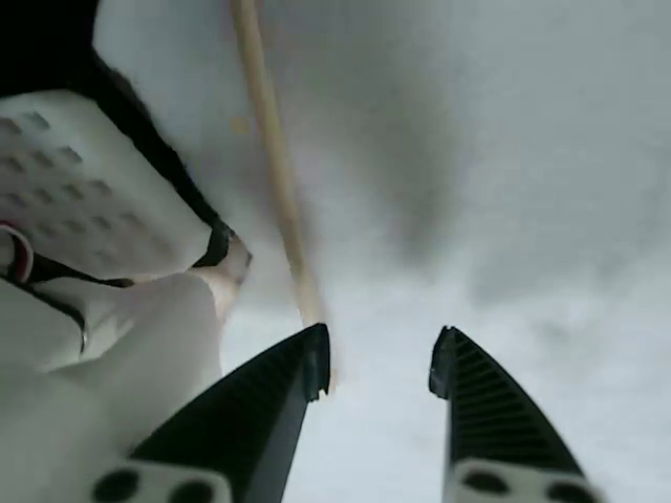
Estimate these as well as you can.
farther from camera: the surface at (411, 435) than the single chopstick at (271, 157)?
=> Yes.
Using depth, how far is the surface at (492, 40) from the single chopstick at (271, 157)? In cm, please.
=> 7 centimeters.
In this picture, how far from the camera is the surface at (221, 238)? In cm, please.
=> 16 centimeters.
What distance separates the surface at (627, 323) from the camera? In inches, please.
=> 5 inches.
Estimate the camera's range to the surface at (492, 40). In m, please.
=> 0.12 meters.
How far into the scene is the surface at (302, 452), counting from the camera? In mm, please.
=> 196 millimeters.
